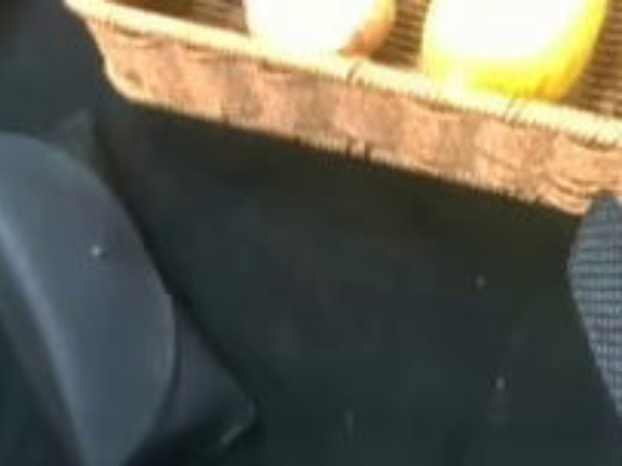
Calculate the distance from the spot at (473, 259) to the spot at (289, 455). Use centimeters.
10.3
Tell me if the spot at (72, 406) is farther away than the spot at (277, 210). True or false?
False
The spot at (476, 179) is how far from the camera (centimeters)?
40.5
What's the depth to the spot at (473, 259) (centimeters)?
39.9
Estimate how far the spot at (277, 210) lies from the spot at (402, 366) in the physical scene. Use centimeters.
8.3
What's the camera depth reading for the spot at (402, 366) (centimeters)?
38.5
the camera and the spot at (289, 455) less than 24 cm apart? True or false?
False
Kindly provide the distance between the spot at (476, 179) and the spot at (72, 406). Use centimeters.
17.9
